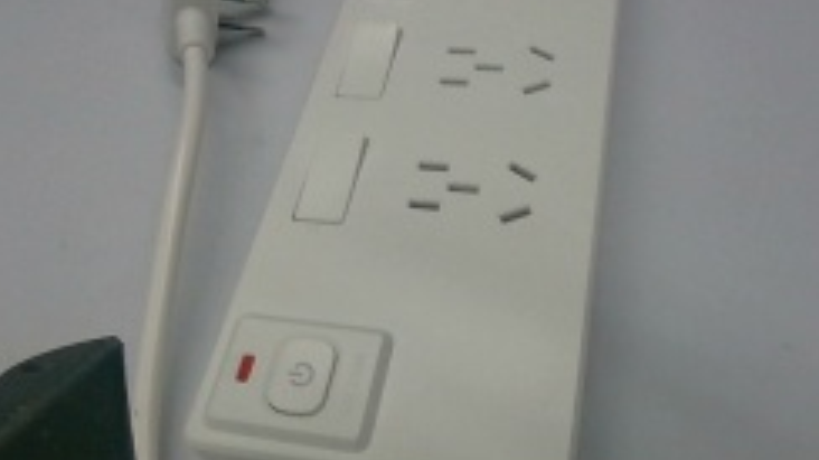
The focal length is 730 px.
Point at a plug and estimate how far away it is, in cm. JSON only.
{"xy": [209, 1], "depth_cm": 23.8}
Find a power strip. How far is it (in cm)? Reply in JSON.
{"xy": [394, 384], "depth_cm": 16.2}
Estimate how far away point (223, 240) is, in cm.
22.1
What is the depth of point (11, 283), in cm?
22.2
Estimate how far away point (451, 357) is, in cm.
16.4
